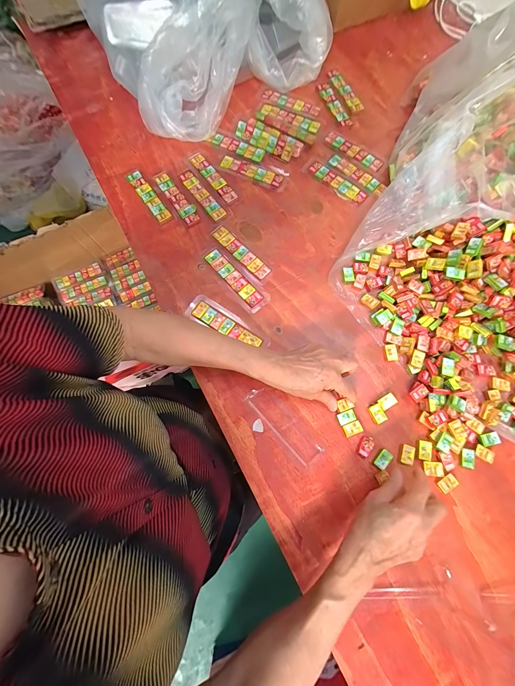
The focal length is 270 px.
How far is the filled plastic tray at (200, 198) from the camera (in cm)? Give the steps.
Opposite edges: (182, 172), (222, 219)
True size ~ 10.8 cm
Size in pixels = sqrt((222 - 182)**2 + (219 - 172)**2) = 62 px
Distance = focal length * true size / size in pixels = 270 * 10.8 / 62 = 47.0 cm
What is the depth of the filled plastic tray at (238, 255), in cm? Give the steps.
Opposite edges: (215, 229), (266, 276)
True size ~ 11.6 cm
Size in pixels = sqrt((266 - 215)**2 + (276 - 229)**2) = 69 px
Distance = focal length * true size / size in pixels = 270 * 11.6 / 69 = 45.4 cm
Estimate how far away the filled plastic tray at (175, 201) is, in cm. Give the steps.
Opposite edges: (159, 174), (196, 223)
True size ~ 11.0 cm
Size in pixels = sqrt((196 - 159)**2 + (223 - 174)**2) = 61 px
Distance = focal length * true size / size in pixels = 270 * 11.0 / 61 = 48.7 cm
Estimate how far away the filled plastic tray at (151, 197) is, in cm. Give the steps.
Opposite edges: (130, 172), (167, 221)
True size ~ 10.8 cm
Size in pixels = sqrt((167 - 130)**2 + (221 - 172)**2) = 61 px
Distance = focal length * true size / size in pixels = 270 * 10.8 / 61 = 47.8 cm
